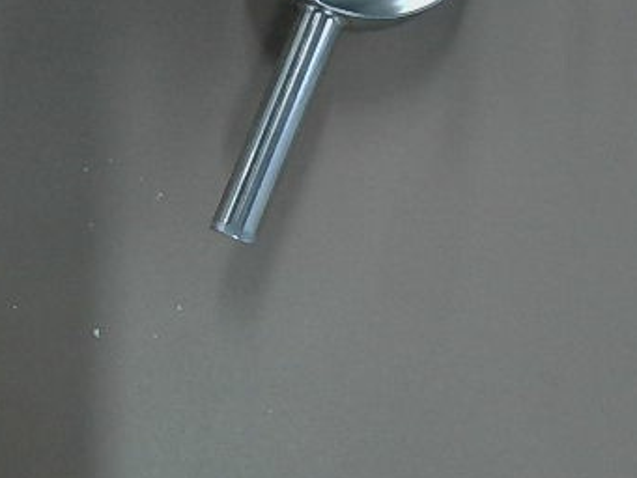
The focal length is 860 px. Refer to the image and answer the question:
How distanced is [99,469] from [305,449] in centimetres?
9.1

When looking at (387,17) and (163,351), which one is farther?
(163,351)

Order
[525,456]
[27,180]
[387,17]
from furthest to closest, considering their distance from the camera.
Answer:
1. [525,456]
2. [27,180]
3. [387,17]

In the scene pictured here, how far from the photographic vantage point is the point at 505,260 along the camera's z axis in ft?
1.28

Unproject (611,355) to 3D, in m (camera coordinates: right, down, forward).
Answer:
(0.134, 0.053, 0.398)

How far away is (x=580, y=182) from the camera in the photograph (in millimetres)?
391

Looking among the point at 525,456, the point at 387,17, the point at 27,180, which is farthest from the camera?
the point at 525,456

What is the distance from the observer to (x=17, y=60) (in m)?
0.37

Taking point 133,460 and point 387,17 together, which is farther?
point 133,460

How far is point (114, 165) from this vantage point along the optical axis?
0.37 metres

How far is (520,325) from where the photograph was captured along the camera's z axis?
0.39m

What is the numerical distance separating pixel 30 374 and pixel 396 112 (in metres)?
0.20

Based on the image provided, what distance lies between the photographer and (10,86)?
0.37m

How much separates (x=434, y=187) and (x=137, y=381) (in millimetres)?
157

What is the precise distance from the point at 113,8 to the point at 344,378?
0.19 meters

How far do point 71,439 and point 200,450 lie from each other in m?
0.06

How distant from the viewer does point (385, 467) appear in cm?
39.4

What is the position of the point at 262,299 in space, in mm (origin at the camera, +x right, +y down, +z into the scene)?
(-25, 27, 383)

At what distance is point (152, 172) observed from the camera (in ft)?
1.23

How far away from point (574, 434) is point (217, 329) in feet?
0.56

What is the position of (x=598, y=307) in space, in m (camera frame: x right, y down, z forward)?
(0.127, 0.031, 0.396)

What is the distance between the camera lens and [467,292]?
1.282ft

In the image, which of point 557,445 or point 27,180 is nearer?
point 27,180
